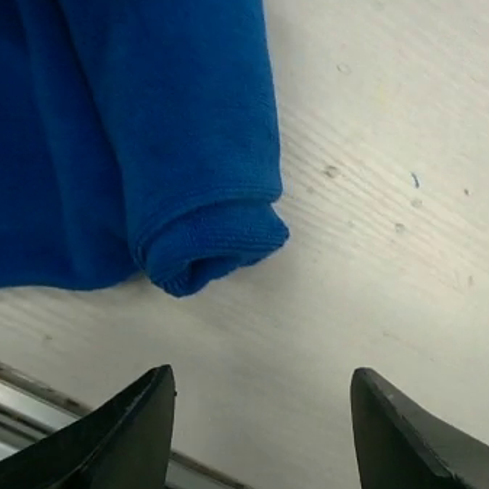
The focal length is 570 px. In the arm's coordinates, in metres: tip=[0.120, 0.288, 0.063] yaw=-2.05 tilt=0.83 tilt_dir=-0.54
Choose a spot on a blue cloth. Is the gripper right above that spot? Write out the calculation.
Blue cloth: at (57, 122)
Spot straight below the gripper: (251, 356)
Gap right in the image ≈ -0.060 m
Gap up in the image ≈ 0.075 m
Image right, in the arm's axes = (cos(yaw), sin(yaw)) = (cos(-2.05), sin(-2.05)) = (-0.461, -0.887)
Image up, in the arm's axes = (-sin(yaw), cos(yaw)) = (0.887, -0.461)
Move = gap right × image right + gap up × image up = -0.060 × (-0.461, -0.887) + 0.075 × (0.887, -0.461) = (0.094, 0.019) m
Goal = tip + move = (0.120, 0.288) + (0.094, 0.019) = (0.214, 0.307) m
Length of the move = √(0.094² + 0.019²) = 0.096 m
Lined up (within 0.02 m)? 0.096 ≥ 0.02, so no
